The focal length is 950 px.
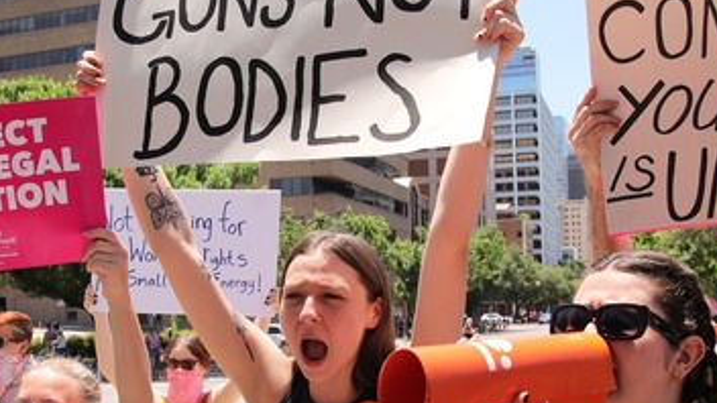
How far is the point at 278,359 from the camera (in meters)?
2.96

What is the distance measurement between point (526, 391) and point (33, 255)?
192cm

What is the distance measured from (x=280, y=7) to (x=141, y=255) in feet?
14.9

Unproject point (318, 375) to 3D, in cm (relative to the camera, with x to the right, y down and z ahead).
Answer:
(-11, 48, 258)

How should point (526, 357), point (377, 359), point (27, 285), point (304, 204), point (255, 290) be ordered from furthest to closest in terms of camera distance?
point (304, 204) > point (27, 285) > point (255, 290) > point (377, 359) > point (526, 357)

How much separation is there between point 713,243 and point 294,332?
4068 centimetres

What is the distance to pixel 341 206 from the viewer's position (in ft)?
228

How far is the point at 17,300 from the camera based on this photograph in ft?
225

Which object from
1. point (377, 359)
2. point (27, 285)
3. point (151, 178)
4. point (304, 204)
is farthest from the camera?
point (304, 204)

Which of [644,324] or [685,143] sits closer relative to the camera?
[644,324]

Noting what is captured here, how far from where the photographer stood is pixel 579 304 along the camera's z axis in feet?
6.17

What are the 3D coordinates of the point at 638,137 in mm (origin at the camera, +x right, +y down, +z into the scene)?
(859, -195, 2963)

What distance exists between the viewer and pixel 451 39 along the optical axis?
2.77m

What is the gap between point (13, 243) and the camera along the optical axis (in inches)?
118

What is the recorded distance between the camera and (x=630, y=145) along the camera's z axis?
296 cm

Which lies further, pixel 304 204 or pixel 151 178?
pixel 304 204

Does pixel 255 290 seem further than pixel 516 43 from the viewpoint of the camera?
Yes

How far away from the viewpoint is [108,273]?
9.34ft

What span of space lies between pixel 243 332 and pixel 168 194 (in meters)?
0.54

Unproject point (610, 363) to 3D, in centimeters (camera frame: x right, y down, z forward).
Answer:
(45, 29, 170)

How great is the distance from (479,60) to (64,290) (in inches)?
1490

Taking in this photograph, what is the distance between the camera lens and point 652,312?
1862mm

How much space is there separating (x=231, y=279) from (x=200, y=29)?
12.5 ft
